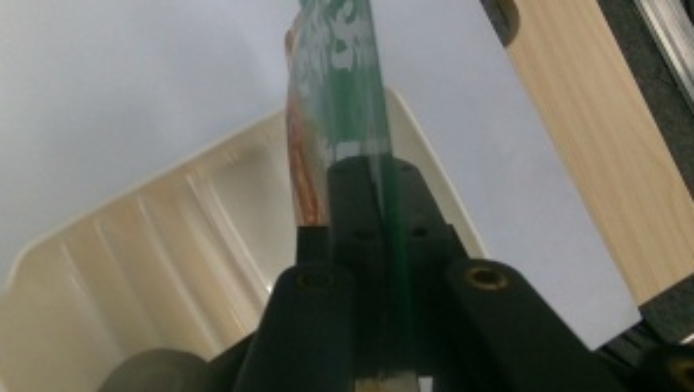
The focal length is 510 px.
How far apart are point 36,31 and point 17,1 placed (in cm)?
2.2

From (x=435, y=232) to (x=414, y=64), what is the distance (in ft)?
0.91

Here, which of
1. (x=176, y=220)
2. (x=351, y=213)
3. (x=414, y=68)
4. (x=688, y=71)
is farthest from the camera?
(x=688, y=71)

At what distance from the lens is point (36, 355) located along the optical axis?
0.27 meters

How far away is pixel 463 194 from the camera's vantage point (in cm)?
36.0

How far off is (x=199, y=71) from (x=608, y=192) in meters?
0.31

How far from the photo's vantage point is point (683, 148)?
3.604 ft

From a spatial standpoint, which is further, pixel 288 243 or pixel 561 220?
pixel 561 220

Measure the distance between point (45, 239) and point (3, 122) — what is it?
92 mm

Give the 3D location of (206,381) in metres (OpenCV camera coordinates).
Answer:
(-0.017, 0.022, 0.061)

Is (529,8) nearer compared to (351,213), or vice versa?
(351,213)

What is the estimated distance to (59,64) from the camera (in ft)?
1.02

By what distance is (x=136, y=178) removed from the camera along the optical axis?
1.065 feet

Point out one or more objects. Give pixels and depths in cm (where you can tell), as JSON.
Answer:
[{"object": "ribbed tray", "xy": [120, 262], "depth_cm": 31.4}, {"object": "packet", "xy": [332, 64]}]

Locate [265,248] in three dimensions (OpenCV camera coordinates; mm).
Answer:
(-54, 34, 331)

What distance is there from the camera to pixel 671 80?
3.557 ft

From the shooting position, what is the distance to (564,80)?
0.39 m

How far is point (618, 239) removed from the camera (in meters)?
0.40
